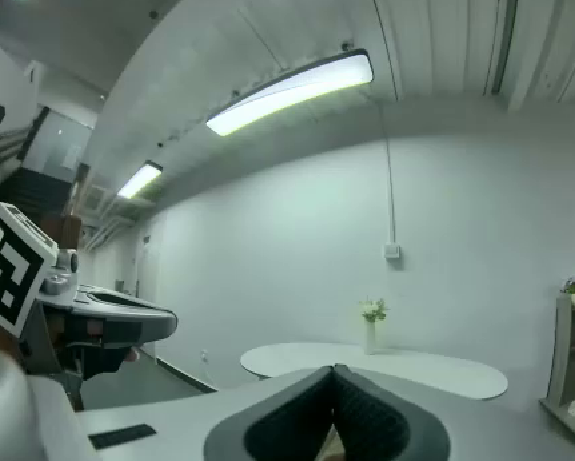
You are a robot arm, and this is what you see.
camera depth of the table at pixel 431,372:
0.53 m.
estimated 3D distance, the table at pixel 431,372 to the point at 262,128:
2.18 m.
distant one of the point at 439,310, the point at 350,182:
The point at 350,182.
the point at 363,99 / the point at 387,88 distance:
0.20 m.
farther item, the point at 363,99 vs the point at 262,128:
The point at 262,128.
more distant of the point at 387,88 / the point at 166,154:
The point at 166,154.
the point at 230,344 z distance from camera:
1.59 m.
